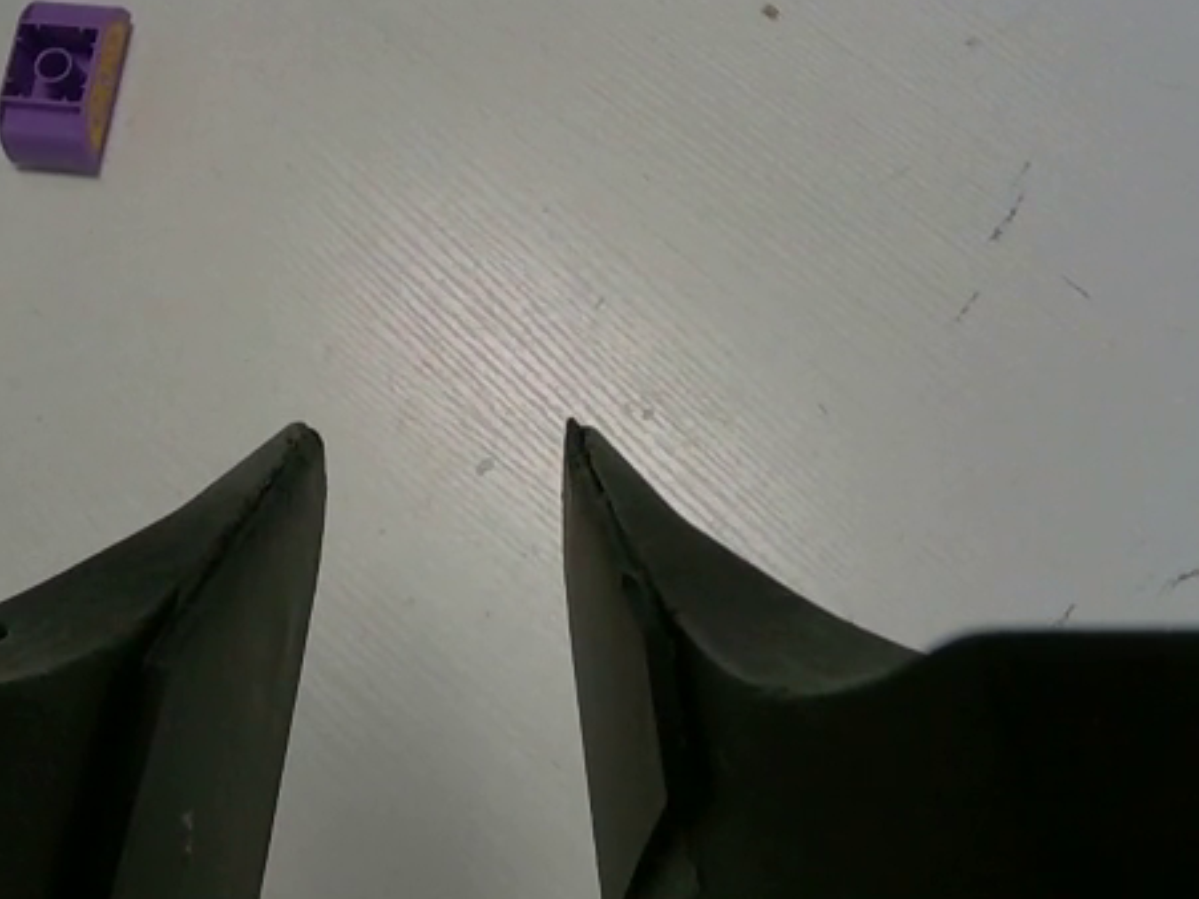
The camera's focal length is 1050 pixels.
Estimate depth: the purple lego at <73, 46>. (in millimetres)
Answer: Its depth is about 372 mm.
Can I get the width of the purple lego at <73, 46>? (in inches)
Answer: I'd estimate 1.5 in.
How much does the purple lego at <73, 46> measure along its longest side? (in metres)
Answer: It measures roughly 0.059 m.
